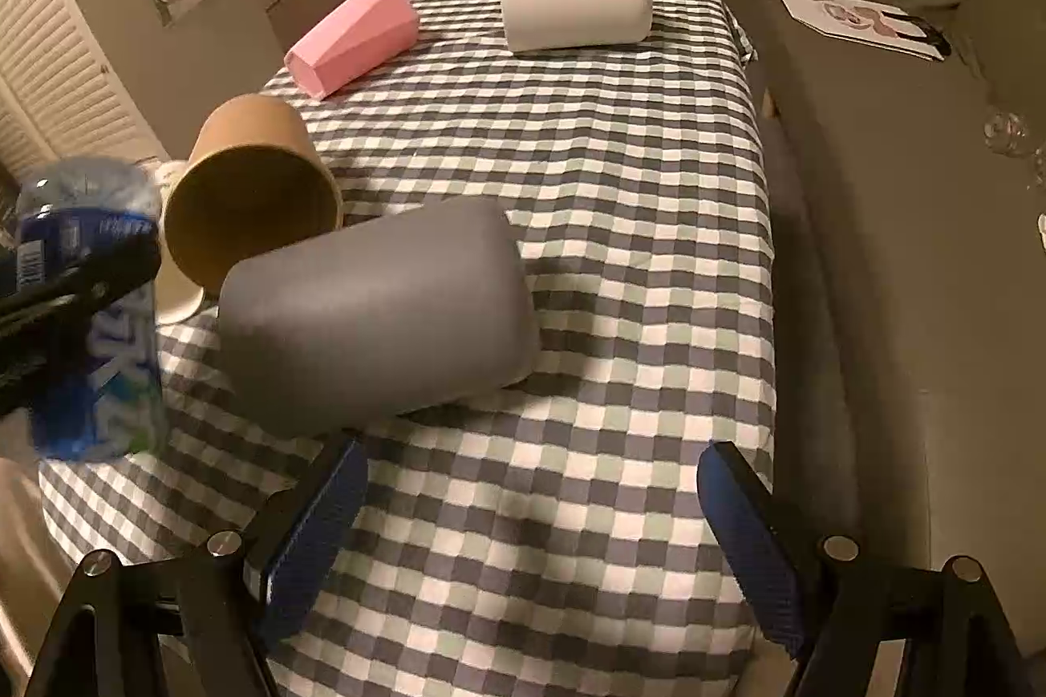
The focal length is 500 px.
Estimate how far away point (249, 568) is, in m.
0.06
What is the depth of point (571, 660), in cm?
13.2
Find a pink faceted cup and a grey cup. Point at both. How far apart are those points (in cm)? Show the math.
Pink faceted cup: at (352, 39), depth ≈ 30.3 cm
Grey cup: at (375, 316), depth ≈ 14.3 cm
Gap in the image plane ≈ 21.6 cm
Depth gap = 30.3 - 14.3 = 16.0 cm
Distance = √(gap in the image plane² + depth gap²) = √(21.6² + 16.0²) = 26.9 cm
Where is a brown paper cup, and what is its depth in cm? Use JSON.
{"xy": [244, 198], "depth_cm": 23.9}
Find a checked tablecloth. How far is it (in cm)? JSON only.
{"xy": [575, 156], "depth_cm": 25.4}
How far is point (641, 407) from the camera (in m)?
0.18
